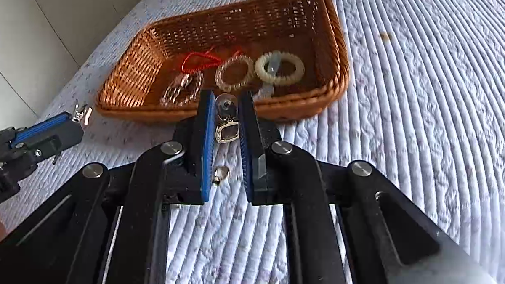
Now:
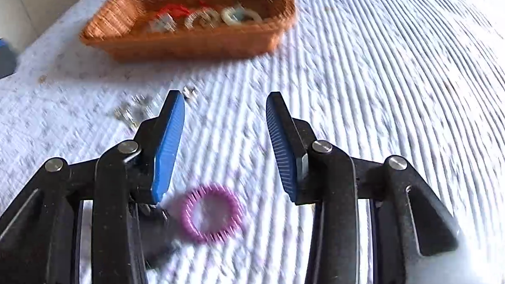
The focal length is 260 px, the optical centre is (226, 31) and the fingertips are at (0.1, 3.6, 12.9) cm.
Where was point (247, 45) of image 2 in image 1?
[288, 112]
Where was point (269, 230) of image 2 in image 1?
out of view
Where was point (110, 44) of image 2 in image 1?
[128, 114]
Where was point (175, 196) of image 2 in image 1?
out of view
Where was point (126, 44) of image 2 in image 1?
[146, 116]
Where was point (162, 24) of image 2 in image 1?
[188, 81]
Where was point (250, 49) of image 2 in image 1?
[293, 116]
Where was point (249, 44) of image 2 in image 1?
[290, 112]
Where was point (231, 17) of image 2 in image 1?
[267, 71]
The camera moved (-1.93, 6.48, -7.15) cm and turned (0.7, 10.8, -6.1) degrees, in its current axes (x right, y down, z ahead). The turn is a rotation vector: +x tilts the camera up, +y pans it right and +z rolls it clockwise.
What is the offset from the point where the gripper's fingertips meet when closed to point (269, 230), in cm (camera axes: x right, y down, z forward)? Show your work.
Same point in image 1: out of view, so can't triangulate
Estimated depth ≈ 14.9 cm
Right of the camera ≈ 3.3 cm
Down from the camera ≈ 14.8 cm
From the fingertips = (right, down, depth) − fingertips = (3.3, 14.8, 14.9) − (0.1, 3.6, 12.9) = (3.2, 11.2, 2.0) cm
Between the fingers? no
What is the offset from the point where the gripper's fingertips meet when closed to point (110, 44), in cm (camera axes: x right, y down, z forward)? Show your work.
Same point in image 1: (128, 114)
Lens distortion: too large to triangulate
Estimated depth ≈ 29.9 cm
Right of the camera ≈ -14.4 cm
Down from the camera ≈ 1.6 cm
From the fingertips = (right, down, depth) − fingertips = (-14.4, 1.6, 29.9) − (0.1, 3.6, 12.9) = (-14.5, -2.0, 17.0) cm
Between the fingers? no
